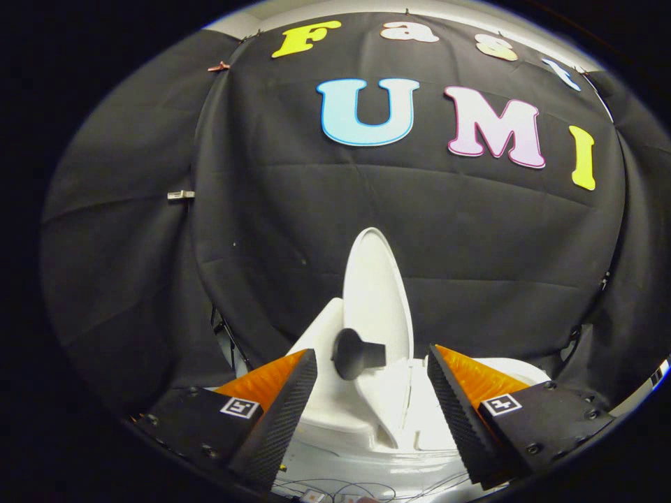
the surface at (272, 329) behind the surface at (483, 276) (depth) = 34.6 centimeters.
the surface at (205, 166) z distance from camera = 75.4 centimeters.
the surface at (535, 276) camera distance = 59.4 centimeters.
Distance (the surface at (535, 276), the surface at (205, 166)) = 135.8 centimeters.
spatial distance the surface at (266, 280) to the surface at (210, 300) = 33.5 centimeters.
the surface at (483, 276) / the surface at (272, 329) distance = 92.7 centimeters.
